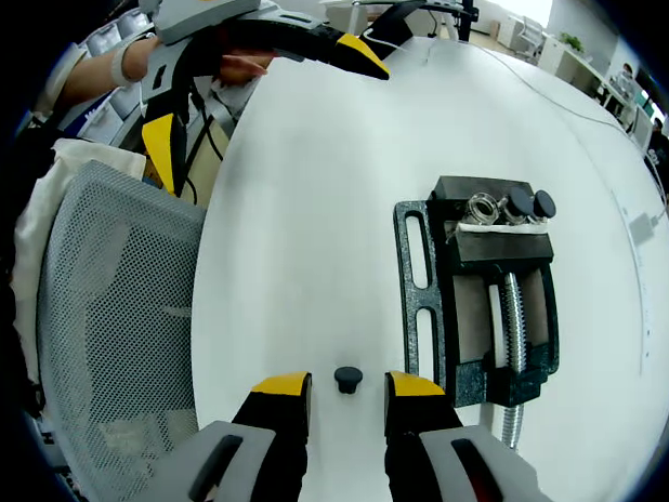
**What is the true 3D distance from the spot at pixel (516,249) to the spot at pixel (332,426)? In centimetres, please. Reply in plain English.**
The actual distance between the spot at pixel (516,249) and the spot at pixel (332,426) is close to 16.9 cm.

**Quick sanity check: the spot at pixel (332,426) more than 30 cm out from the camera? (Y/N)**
N.

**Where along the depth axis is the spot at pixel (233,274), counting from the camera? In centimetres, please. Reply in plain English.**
From where the picture was taken, the spot at pixel (233,274) is about 18.1 cm away.

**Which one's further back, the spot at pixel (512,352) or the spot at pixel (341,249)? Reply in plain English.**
Out of the spot at pixel (512,352) and the spot at pixel (341,249), the one further from the camera is the spot at pixel (341,249).

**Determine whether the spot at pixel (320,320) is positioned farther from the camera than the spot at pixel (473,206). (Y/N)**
Y.

